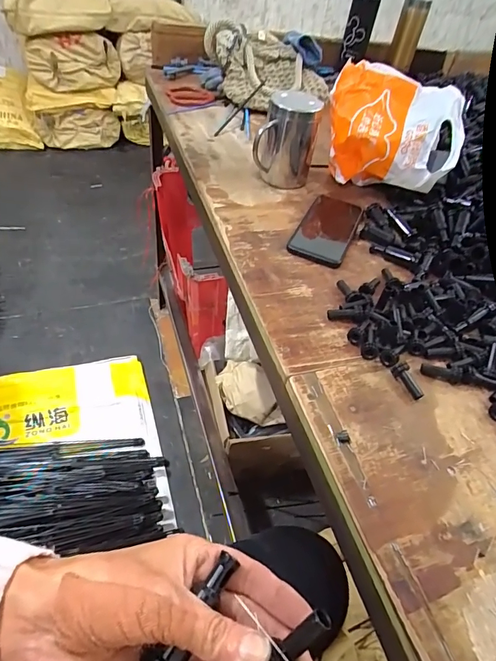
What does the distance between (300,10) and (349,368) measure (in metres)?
2.501

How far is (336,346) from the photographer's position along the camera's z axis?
44.3 cm

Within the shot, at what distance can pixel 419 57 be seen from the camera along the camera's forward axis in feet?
3.778

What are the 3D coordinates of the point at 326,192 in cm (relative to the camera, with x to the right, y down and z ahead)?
(12.4, -21.8, 65.4)

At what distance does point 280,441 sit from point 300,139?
616 millimetres

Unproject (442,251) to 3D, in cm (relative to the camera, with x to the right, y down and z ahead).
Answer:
(25.8, -10.5, 55.2)

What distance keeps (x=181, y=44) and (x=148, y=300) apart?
0.771 m

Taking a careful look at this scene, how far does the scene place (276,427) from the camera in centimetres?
96.4

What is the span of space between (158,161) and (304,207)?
543 mm

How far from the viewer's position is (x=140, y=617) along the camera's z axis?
7.90 inches

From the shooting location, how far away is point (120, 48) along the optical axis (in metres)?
1.864

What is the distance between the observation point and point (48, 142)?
6.757ft

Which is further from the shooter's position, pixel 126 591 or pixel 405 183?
pixel 405 183

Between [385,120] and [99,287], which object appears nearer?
[385,120]

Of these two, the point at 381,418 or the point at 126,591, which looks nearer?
the point at 126,591

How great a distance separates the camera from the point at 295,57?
0.886m

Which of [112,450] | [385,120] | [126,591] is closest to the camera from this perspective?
[126,591]

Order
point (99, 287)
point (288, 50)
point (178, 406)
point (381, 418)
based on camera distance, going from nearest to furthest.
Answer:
1. point (381, 418)
2. point (288, 50)
3. point (178, 406)
4. point (99, 287)

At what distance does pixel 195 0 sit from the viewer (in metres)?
2.181

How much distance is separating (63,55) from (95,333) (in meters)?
1.318

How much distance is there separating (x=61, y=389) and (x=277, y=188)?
0.861 m

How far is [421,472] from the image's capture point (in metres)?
0.356

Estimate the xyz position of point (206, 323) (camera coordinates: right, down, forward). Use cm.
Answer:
(-11.2, -1.8, 112.8)
